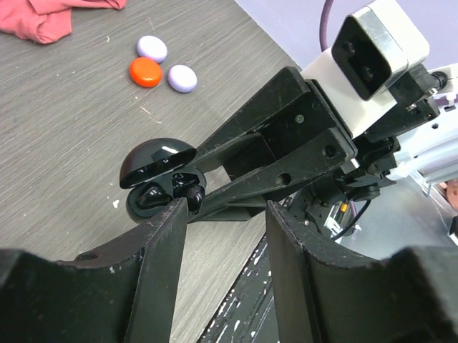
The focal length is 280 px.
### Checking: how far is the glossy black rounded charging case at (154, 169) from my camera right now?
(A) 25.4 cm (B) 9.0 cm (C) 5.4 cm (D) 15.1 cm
D

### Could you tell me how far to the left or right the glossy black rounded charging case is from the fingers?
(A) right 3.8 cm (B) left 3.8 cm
B

